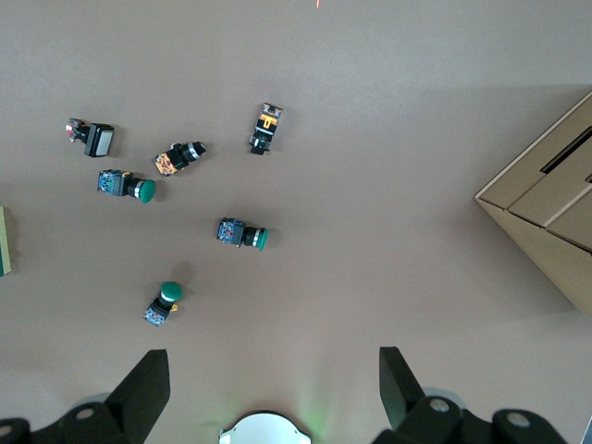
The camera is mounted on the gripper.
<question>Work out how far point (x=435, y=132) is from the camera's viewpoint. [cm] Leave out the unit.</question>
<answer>56.1</answer>
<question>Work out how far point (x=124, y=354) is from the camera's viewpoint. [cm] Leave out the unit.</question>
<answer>68.4</answer>
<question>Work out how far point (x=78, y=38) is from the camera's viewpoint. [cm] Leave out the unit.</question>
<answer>51.8</answer>
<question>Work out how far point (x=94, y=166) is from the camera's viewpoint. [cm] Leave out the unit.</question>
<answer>57.4</answer>
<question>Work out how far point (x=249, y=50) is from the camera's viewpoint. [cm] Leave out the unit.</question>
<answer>52.4</answer>
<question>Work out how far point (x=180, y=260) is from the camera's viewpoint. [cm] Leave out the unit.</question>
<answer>62.5</answer>
